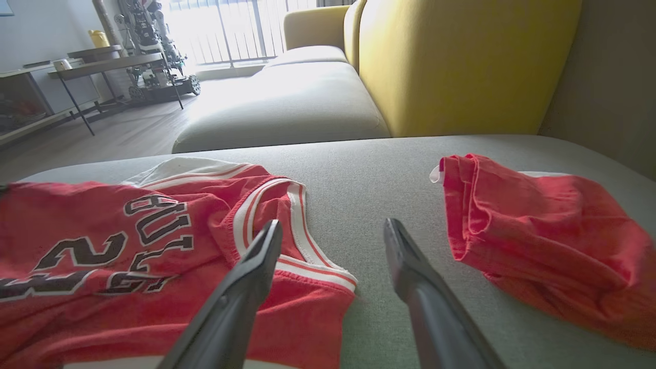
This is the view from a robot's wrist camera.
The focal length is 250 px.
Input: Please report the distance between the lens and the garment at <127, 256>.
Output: 20.2 cm
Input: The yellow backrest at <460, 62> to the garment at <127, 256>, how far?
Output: 56.6 cm
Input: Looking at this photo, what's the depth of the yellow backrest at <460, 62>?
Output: 47.1 cm
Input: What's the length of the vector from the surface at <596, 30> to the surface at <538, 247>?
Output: 50.0 cm
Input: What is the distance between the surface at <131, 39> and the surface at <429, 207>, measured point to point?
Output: 309.7 cm
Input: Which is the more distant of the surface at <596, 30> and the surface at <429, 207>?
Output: the surface at <596, 30>
